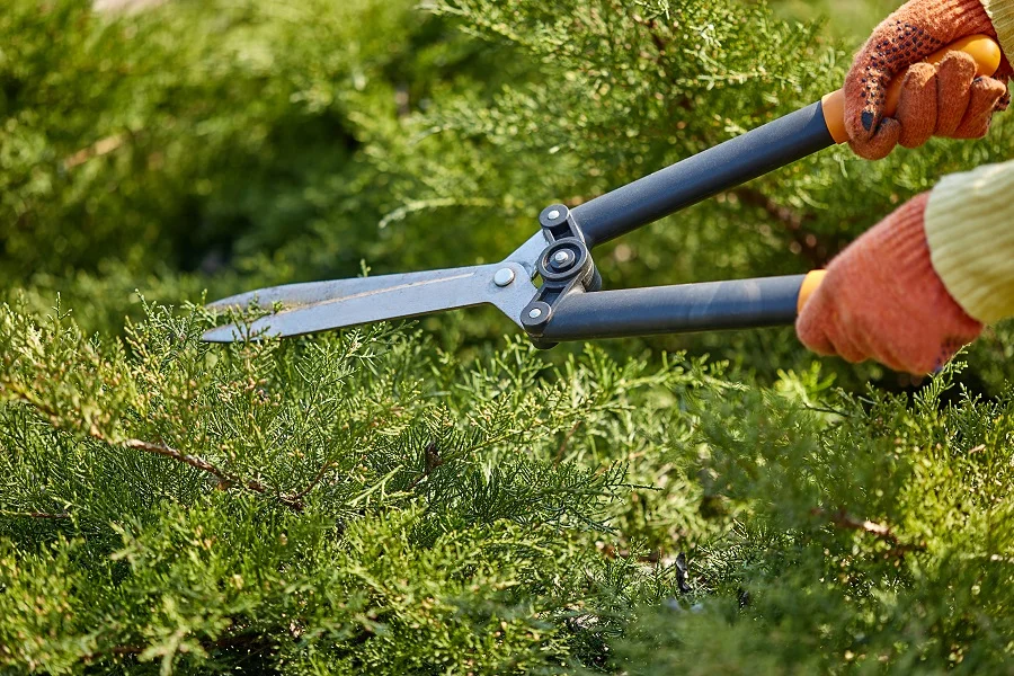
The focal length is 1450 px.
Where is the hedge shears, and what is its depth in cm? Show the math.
Pixel: (576, 243)
Edges: (204, 339), (998, 63)
Size in the image = √((998 − 204)² + (339 − 63)²) = 841 px
Real size ≈ 59.3 cm
Depth = focal length × real size / size in the image = 1450 × 59.3 / 841 = 102.2 cm
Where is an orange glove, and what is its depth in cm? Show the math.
Pixel: (888, 301)
Edges: (807, 346), (935, 274)
Size in the image = √((935 − 807)² + (346 − 274)²) = 147 px
Real size ≈ 8.8 cm
Depth = focal length × real size / size in the image = 1450 × 8.8 / 147 = 86.8 cm
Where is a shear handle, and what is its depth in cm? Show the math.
Pixel: (740, 160)
Edges: (581, 231), (997, 45)
Size in the image = √((997 − 581)² + (231 − 45)²) = 456 px
Real size ≈ 32.1 cm
Depth = focal length × real size / size in the image = 1450 × 32.1 / 456 = 102.1 cm
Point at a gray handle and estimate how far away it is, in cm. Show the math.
Pixel: (676, 309)
Edges: (550, 320), (798, 298)
Size in the image = √((798 − 550)² + (320 − 298)²) = 249 px
Real size ≈ 15.9 cm
Depth = focal length × real size / size in the image = 1450 × 15.9 / 249 = 92.6 cm
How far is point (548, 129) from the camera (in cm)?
137.9
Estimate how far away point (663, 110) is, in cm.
131.4
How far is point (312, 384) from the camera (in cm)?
104.8
